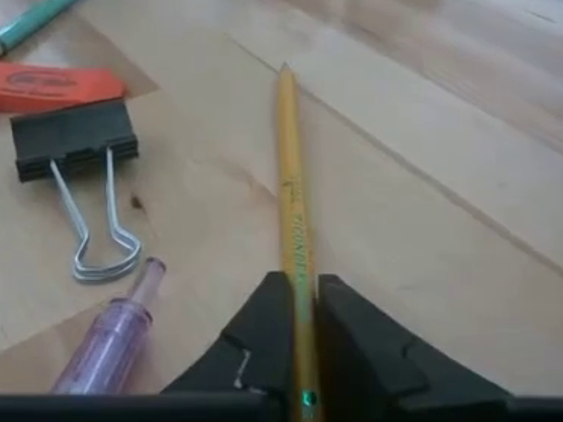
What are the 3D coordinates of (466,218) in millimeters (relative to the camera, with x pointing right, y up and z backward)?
(51, -2, -139)

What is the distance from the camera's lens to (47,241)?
138mm

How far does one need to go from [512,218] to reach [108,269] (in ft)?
0.364

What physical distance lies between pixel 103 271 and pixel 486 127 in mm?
129

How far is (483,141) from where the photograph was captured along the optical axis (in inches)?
6.35

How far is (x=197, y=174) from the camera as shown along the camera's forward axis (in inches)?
6.05

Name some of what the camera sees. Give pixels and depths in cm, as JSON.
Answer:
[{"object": "yellow pencil", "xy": [288, 192], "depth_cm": 14.3}, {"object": "pink pen", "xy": [105, 347], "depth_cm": 10.4}, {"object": "orange eraser", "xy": [43, 85], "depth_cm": 17.2}]

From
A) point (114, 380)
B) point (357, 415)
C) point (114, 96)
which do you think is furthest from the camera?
point (114, 96)

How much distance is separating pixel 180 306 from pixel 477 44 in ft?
0.523

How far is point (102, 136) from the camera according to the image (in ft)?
0.478

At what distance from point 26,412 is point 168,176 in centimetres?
12.2

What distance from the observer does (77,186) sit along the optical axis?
148 millimetres

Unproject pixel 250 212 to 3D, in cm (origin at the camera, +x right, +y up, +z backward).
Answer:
(-0.9, 0.0, -14.4)

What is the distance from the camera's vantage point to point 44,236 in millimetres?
139

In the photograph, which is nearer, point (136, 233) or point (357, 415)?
point (357, 415)

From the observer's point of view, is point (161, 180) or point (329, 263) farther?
point (161, 180)

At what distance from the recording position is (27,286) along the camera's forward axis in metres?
0.128

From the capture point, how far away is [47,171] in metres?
0.143
